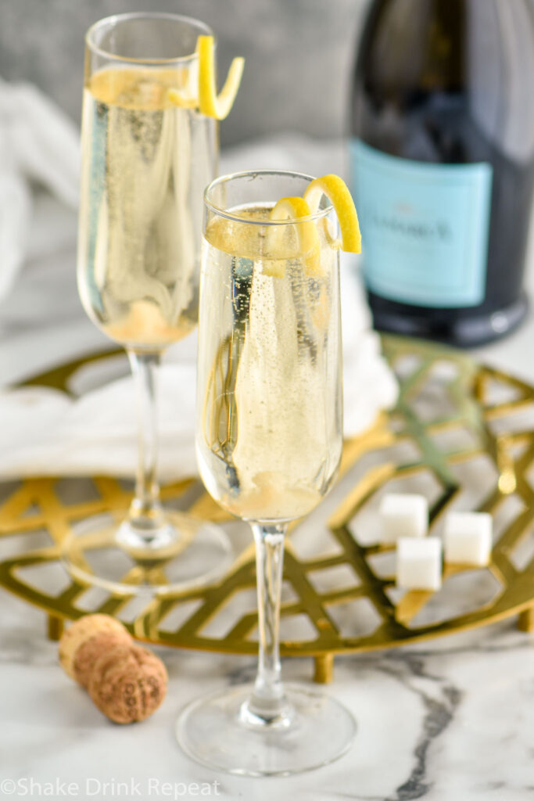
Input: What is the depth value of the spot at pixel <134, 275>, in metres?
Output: About 0.72 metres
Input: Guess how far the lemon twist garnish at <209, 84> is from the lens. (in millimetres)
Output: About 692 millimetres
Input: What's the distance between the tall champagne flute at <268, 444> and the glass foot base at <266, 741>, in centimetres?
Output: About 13 centimetres
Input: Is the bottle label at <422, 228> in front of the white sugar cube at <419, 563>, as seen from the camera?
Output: No
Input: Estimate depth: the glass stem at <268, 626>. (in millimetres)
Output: About 678 millimetres
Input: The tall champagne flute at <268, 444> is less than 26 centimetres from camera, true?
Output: No
